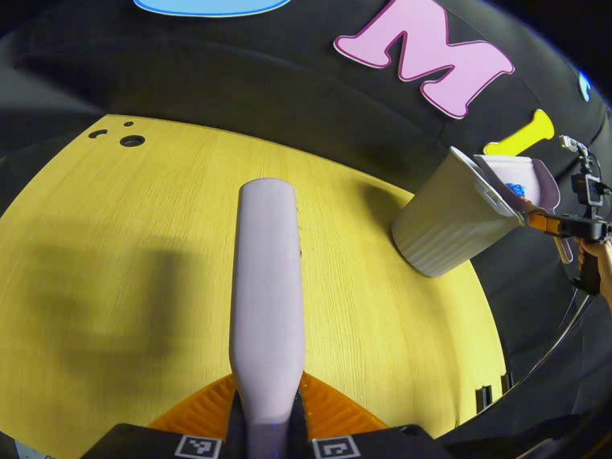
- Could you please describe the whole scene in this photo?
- A wide-angle view looks over a yellow wood-grain tabletop surrounded by dark material, with a long pale handle-like object held upright in the foreground by a gripper with orange parts. Towards the right, a pale ribbed bin sits tilted in view, and another gripper with an orange part reaches in near its opening. A large pink letter M and part of a blue shape can be seen on the dark backdrop.
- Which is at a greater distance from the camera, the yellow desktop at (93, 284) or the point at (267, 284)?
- the yellow desktop
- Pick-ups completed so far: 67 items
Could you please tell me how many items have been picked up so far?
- So far, 67 items have been picked up.
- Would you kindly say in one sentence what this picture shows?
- A gripper holds a long pale object over a yellow tabletop, while a second gripper reaches towards a light-coloured bin on the right.
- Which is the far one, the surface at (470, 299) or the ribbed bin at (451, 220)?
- the surface at (470, 299)
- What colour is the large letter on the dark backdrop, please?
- Pink
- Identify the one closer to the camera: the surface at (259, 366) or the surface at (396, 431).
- the surface at (396, 431)
